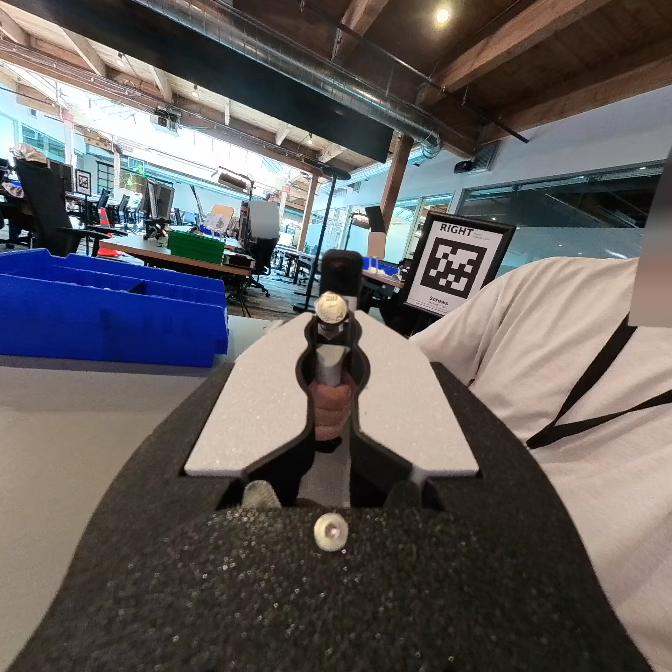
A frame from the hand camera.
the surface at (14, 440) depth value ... 24 centimetres
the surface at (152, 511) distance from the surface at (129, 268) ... 60 centimetres
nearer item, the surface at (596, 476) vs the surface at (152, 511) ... the surface at (152, 511)
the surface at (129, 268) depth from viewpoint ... 52 centimetres
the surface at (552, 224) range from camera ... 363 centimetres
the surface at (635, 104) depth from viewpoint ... 267 centimetres
